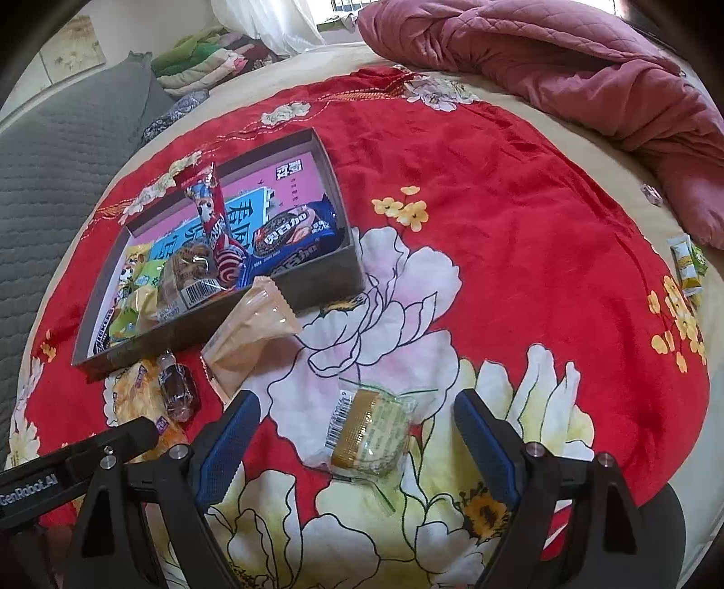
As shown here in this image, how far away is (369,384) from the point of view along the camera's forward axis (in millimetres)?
138

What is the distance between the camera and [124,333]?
0.161 m

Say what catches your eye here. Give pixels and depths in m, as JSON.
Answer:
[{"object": "small wrapped cake", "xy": [369, 431], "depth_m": 0.109}]

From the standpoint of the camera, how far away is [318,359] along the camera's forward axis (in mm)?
152

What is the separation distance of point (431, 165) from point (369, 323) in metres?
0.169

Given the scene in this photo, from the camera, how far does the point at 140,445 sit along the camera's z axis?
0.101 metres

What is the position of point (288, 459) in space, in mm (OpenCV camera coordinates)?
(-36, 72, 124)

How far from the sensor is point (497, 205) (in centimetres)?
19.5

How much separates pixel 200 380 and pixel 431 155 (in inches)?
10.81

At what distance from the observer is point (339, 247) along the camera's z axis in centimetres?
16.8

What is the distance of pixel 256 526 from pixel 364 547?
0.056m

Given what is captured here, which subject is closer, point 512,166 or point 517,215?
point 517,215

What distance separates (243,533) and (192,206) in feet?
1.148

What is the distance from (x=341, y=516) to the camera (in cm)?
10.4

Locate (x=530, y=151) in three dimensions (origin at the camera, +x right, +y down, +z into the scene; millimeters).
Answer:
(188, -182, 222)

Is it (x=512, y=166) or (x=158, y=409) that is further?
(x=512, y=166)

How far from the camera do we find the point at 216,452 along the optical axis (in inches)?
2.78

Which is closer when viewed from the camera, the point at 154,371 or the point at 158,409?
the point at 158,409
